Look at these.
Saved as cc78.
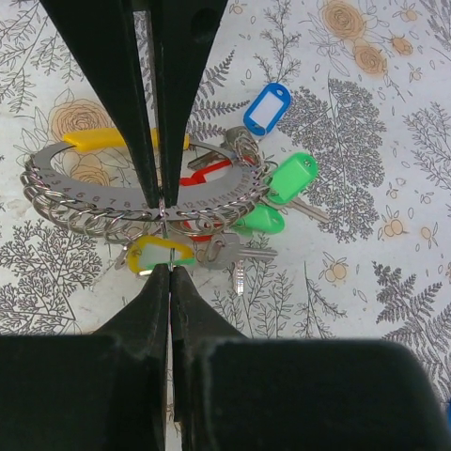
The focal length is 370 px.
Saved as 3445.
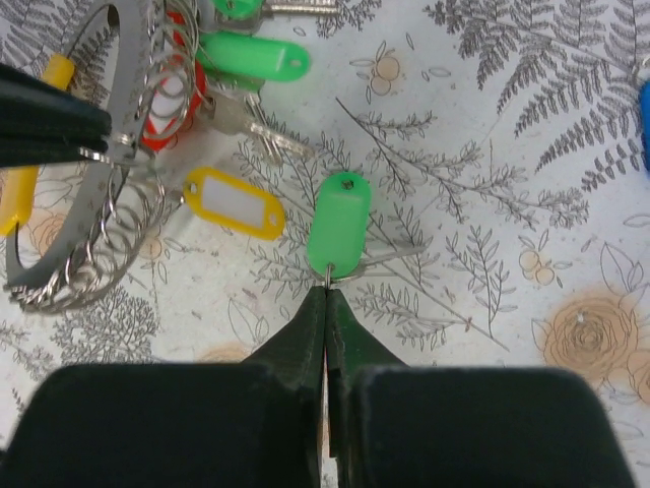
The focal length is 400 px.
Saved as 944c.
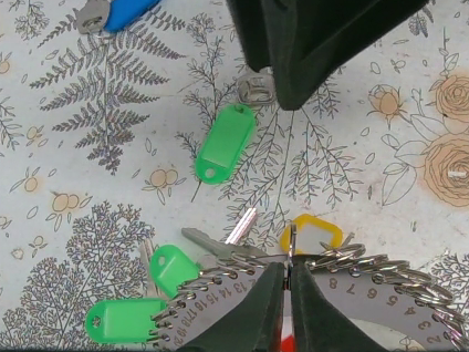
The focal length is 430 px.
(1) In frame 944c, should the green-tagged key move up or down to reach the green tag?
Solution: Up.
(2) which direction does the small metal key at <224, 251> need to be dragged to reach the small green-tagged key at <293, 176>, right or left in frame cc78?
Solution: Right.
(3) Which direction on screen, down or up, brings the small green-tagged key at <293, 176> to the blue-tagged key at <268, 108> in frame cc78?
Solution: Up.
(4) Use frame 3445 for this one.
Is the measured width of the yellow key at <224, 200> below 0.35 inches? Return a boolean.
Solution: False
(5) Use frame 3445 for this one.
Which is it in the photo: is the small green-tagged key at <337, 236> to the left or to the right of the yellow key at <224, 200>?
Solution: Right.
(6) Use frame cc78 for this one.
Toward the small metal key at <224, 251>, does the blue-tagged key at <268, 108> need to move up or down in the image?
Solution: Down.
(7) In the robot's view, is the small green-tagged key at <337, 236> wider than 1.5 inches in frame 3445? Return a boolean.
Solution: False
